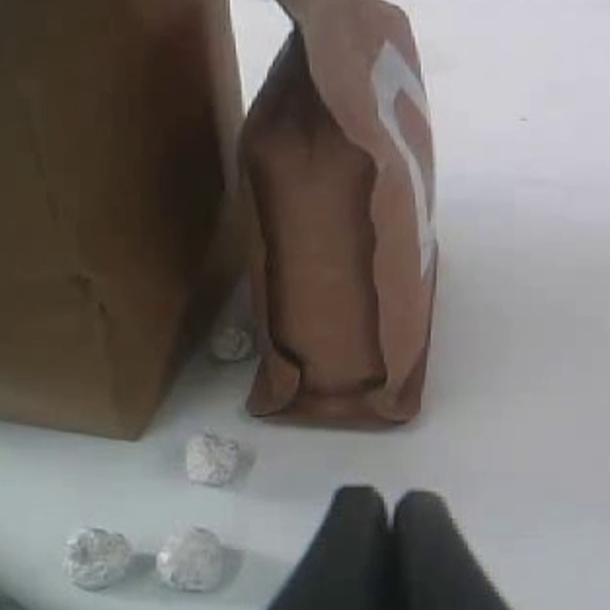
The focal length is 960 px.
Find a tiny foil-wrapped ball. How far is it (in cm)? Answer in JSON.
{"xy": [188, 562], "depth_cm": 30.8}
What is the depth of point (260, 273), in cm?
32.7
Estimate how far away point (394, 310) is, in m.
0.330
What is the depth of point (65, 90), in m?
0.292
